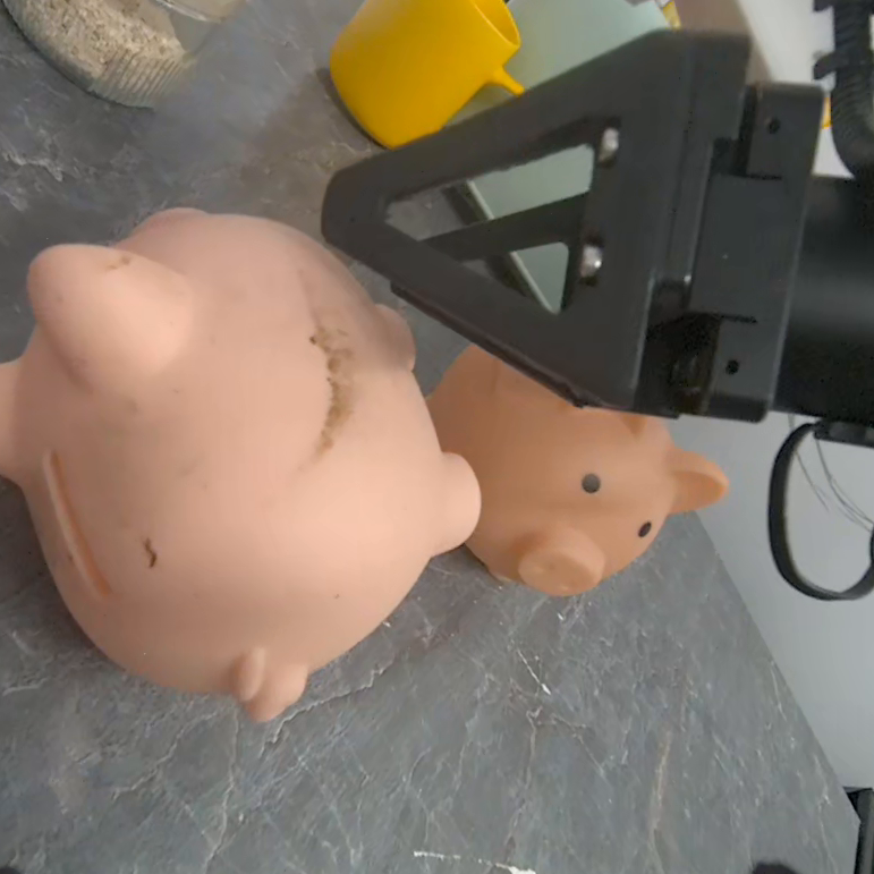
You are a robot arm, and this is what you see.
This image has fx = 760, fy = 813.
The breadth of the peach-tan piggy bank located at <208, 421> is about 100 mm.
